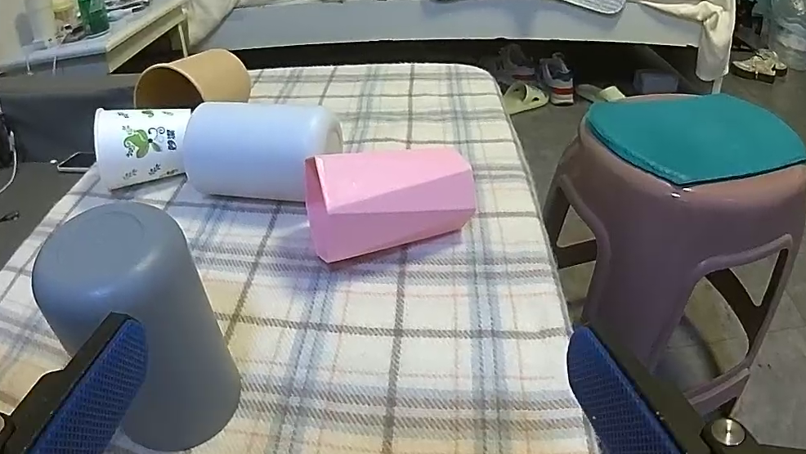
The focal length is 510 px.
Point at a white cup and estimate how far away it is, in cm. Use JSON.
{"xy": [261, 149], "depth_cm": 33.6}
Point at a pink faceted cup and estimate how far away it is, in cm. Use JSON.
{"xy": [390, 201], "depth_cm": 28.3}
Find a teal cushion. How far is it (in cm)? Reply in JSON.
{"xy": [688, 179], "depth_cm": 42.2}
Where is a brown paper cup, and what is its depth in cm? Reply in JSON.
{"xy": [192, 80], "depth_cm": 40.7}
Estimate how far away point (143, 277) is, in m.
0.166
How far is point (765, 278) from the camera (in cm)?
63.7
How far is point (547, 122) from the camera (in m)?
1.511
